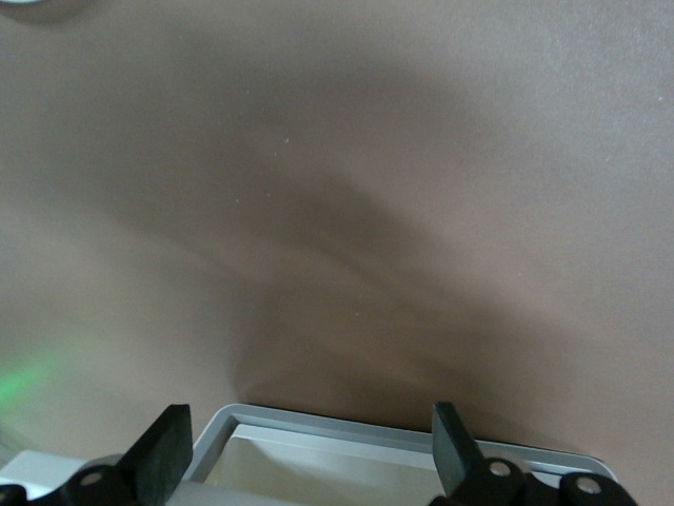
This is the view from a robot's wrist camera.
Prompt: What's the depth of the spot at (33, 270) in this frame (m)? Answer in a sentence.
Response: The distance between the lens and the spot at (33, 270) is 0.331m.

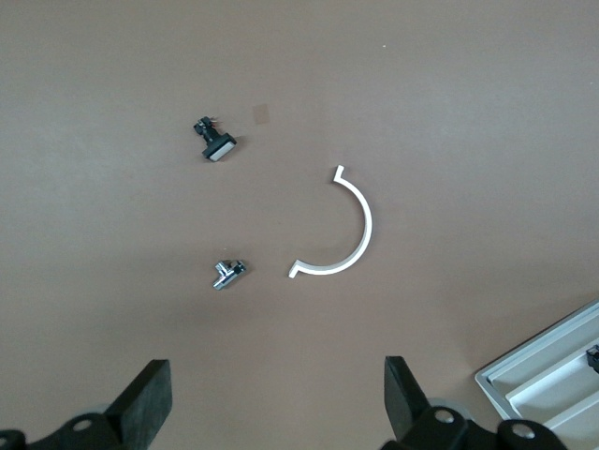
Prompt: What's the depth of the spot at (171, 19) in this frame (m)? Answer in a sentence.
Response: The distance between the lens and the spot at (171, 19) is 0.557m.

